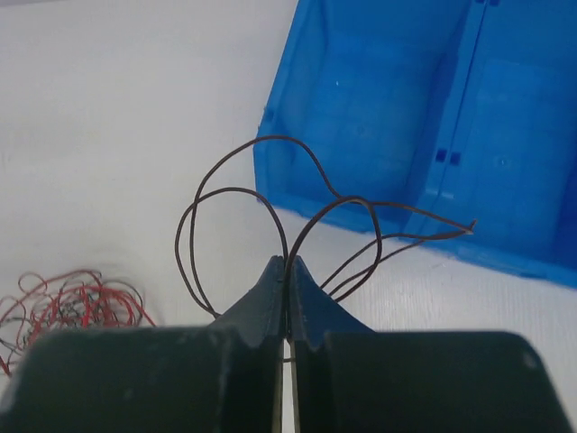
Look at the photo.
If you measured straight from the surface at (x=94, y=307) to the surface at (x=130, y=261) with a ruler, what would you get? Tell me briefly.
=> Straight line: 0.068 metres.
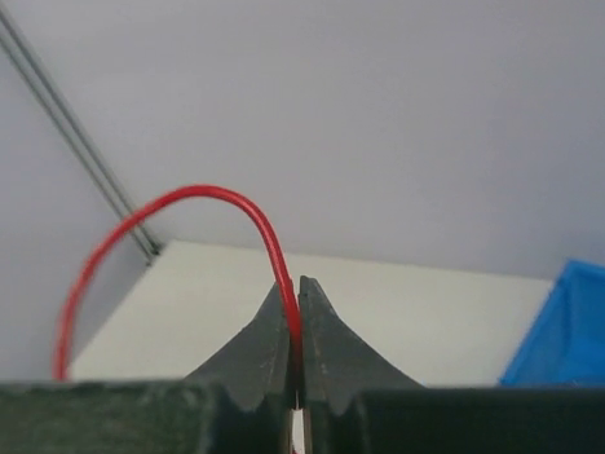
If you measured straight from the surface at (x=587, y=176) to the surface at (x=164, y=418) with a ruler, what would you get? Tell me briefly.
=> Straight line: 0.594 metres.
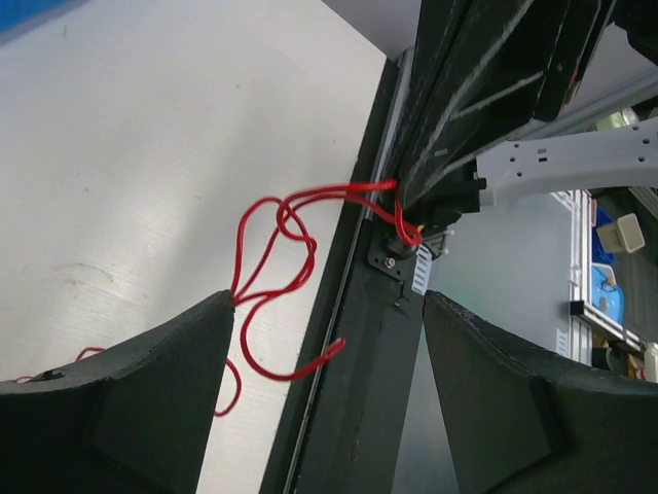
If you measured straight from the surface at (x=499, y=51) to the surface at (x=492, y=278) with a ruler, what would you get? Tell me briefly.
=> Straight line: 0.567 metres.
